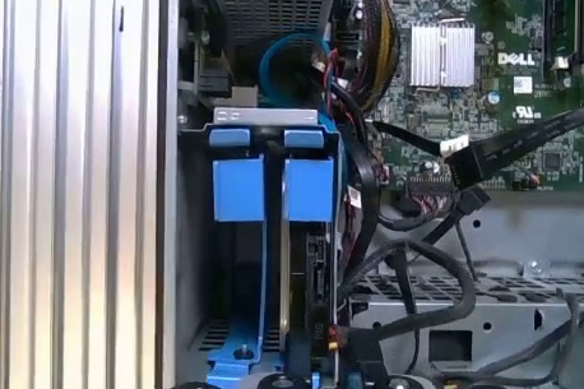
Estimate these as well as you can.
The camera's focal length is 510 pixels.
For the disk to reach the board at pixel (494, 52), which depth direction relative to the camera is needed: farther or closer? Answer in JSON. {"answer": "farther"}
On screen, relative to the silver heatsink, is the disk up or down? Answer in JSON. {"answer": "down"}
To head to the disk, should the board at pixel (494, 52) move down or up in the image? Answer in JSON. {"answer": "down"}
Hey, can you tell me whether the disk is closer to the camera or farther from it than the silver heatsink? Answer in JSON. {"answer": "closer"}
Measured against the silver heatsink, does the disk sit left or right in the frame? Answer in JSON. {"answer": "left"}
If the disk were picked up and set down at the board at pixel (494, 52), which way would it have moved across the image: left or right? Answer in JSON. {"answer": "right"}
